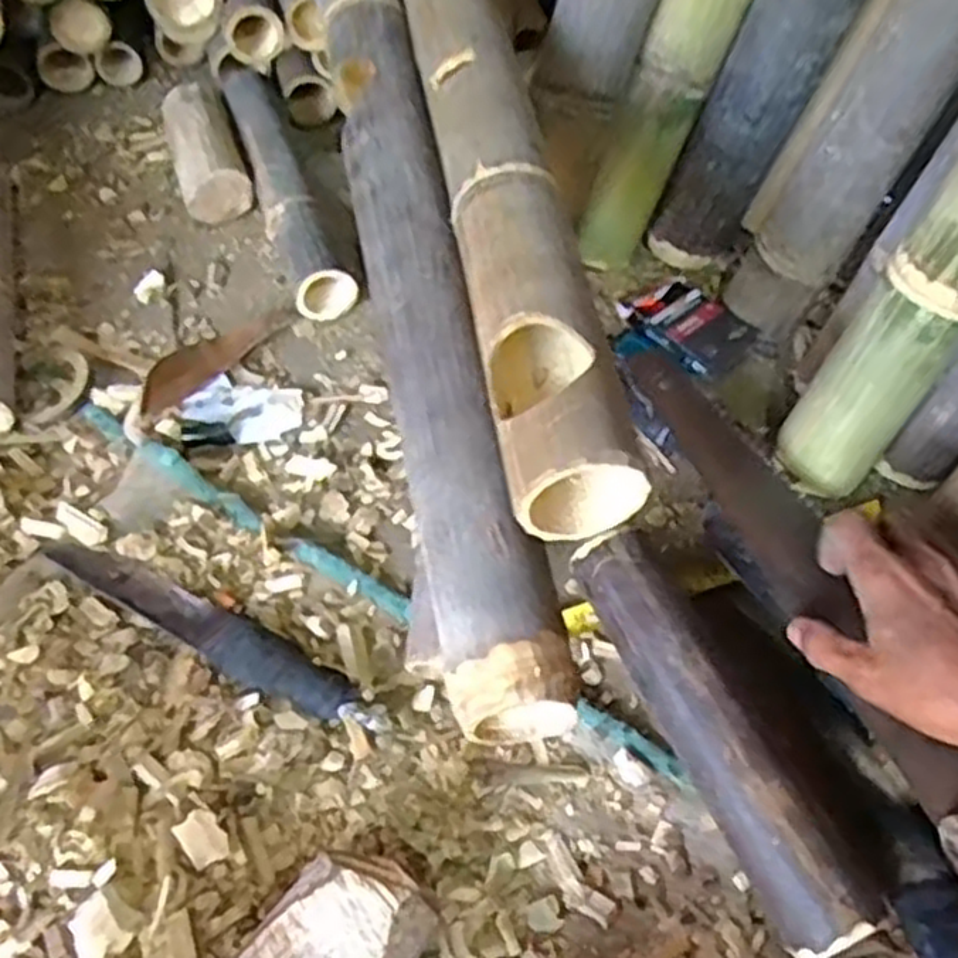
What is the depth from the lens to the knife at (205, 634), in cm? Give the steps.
Edges: (57, 542), (382, 731)
True span across the view ≈ 24.4 cm
Span in pixels = sqrt((382 - 57)^2 + (731 - 542)^2) = 376 px
Focal length ≈ 960 px
Depth = focal length * true span / span in pixels = 960 * 24.4 / 376 = 62.3 cm
